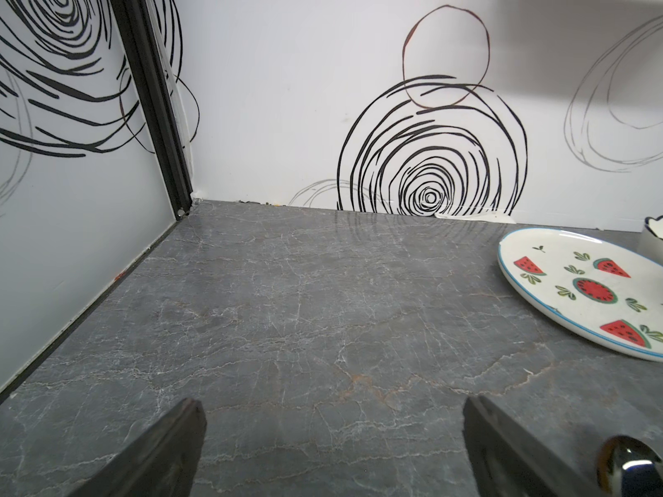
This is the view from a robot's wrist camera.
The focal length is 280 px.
how far is the spot at (256, 116) from the spot at (589, 423) in real life
A: 109.0 cm
B: 232.5 cm
C: 51.1 cm
D: 24.0 cm
C: 51.1 cm
Of the two, the spot at (85, 202) and the spot at (256, 116), which one is farther back?
A: the spot at (85, 202)
B: the spot at (256, 116)
B: the spot at (256, 116)
Given 70 cm, is the spot at (50, 237) nearer the camera than that?
A: Yes
B: No
A: Yes
Which sits further from the lens, the spot at (543, 105) or the spot at (589, 423)?
A: the spot at (543, 105)
B: the spot at (589, 423)
A: the spot at (543, 105)
